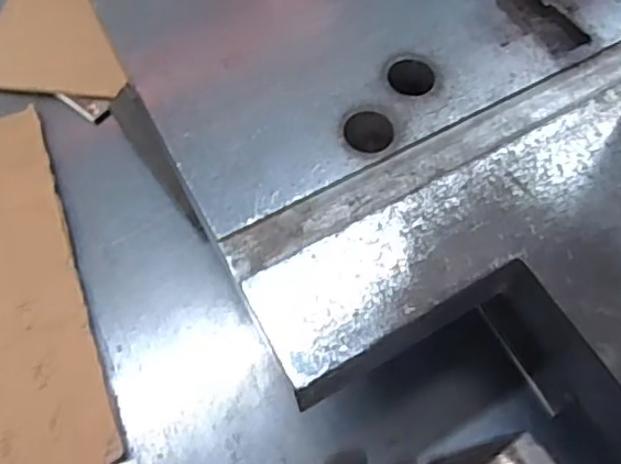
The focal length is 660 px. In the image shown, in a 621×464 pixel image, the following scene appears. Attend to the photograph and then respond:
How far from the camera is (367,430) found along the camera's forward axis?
49.4cm

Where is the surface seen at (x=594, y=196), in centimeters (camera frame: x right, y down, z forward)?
(18.0, -2.4, 40.5)

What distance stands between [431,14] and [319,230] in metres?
0.197

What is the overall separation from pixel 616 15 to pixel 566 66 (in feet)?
0.226

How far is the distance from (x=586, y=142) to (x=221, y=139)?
241 millimetres

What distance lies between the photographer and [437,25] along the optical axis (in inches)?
18.68

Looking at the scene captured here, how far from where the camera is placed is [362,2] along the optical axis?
0.487 metres

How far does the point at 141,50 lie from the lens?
0.469 meters

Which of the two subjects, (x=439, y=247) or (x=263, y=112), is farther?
(x=263, y=112)

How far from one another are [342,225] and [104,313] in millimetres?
232

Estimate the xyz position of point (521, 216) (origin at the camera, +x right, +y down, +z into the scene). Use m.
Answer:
(0.132, -0.011, 0.402)

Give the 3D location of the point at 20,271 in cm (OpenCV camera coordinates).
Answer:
(-22.4, 2.6, 55.5)

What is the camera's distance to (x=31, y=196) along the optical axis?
0.587 metres

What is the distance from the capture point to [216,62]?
0.464 metres

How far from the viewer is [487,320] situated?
51.9 centimetres

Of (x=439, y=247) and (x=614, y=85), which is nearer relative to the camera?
(x=439, y=247)

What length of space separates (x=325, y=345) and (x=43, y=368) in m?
0.254

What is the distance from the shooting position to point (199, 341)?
53.2 cm

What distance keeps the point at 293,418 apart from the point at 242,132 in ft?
0.688

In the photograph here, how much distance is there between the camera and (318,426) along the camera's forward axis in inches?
19.53
